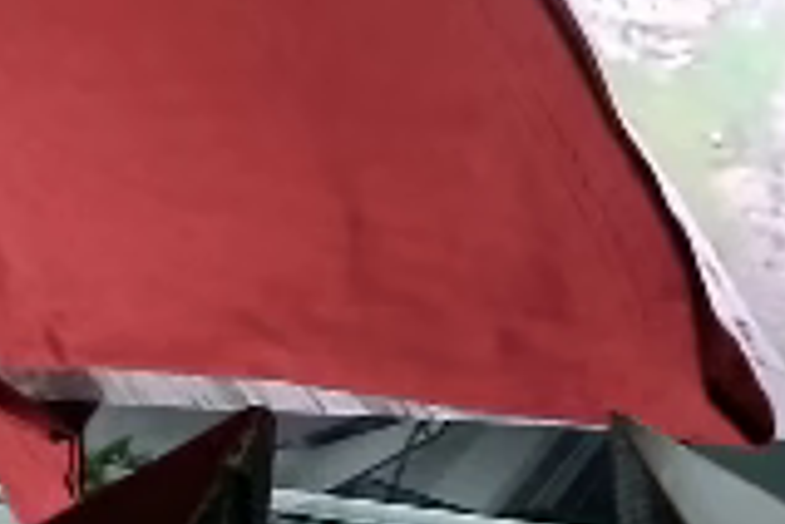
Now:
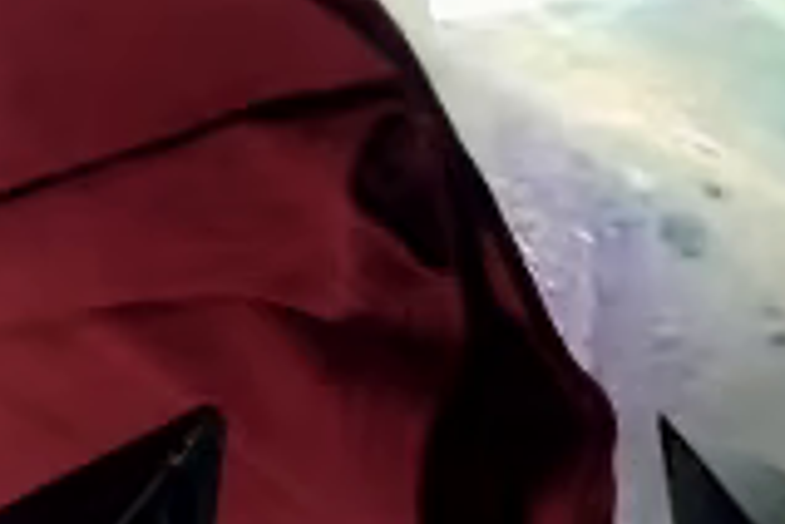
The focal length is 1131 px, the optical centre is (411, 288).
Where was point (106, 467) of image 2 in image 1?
on the gripper
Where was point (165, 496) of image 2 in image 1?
on the gripper
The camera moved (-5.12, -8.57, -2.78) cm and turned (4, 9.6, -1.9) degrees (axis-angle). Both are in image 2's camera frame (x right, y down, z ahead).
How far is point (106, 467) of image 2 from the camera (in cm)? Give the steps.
Match in image 1: it moves with the camera, so can't triangulate
Depth by eye: about 14.0 cm
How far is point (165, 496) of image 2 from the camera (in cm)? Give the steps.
Match in image 1: it moves with the camera, so can't triangulate
Depth by eye: about 14.1 cm
